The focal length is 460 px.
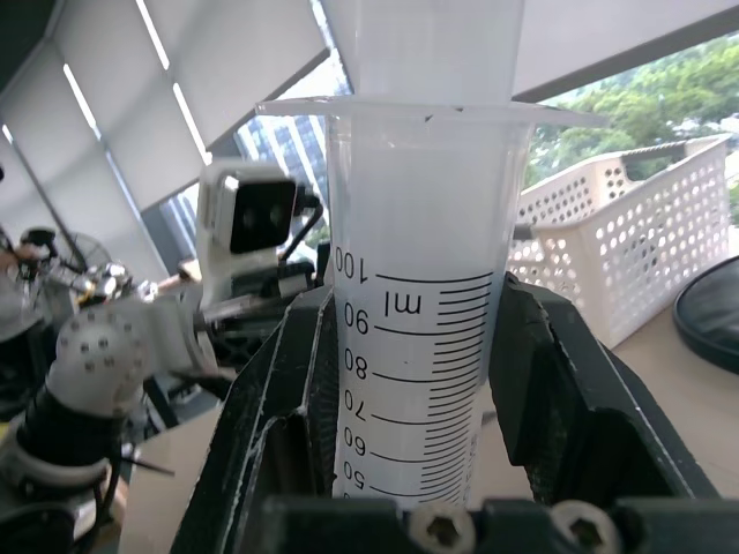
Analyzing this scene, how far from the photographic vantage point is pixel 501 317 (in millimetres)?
88

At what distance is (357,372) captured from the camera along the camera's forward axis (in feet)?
0.297

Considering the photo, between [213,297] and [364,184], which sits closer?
[364,184]

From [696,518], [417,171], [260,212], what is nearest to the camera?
[696,518]

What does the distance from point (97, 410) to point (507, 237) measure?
31.1 centimetres

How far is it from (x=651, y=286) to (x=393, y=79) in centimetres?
39.4

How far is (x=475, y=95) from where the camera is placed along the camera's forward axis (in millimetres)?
76

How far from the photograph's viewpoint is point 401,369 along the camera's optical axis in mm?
87

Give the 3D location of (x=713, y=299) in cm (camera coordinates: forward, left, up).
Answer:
(35.3, -27.4, -1.8)

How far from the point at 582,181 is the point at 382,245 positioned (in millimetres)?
553

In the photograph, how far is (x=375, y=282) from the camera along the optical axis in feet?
0.270

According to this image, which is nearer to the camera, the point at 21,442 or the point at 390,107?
the point at 390,107

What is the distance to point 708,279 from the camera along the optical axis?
0.373m

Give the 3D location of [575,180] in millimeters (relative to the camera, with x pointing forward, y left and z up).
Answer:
(550, -256, 118)

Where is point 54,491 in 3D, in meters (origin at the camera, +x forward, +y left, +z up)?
(0.301, 0.208, -0.144)

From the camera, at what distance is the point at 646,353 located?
35.1 cm

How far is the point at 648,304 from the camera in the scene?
1.265ft

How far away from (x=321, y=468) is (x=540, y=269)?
0.383 meters

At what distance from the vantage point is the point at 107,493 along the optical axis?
32.8cm

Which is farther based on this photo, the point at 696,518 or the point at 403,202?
the point at 403,202

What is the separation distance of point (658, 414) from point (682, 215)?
1.350ft

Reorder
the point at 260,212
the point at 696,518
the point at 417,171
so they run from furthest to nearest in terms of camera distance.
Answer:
the point at 260,212
the point at 417,171
the point at 696,518

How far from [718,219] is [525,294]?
44.0 centimetres
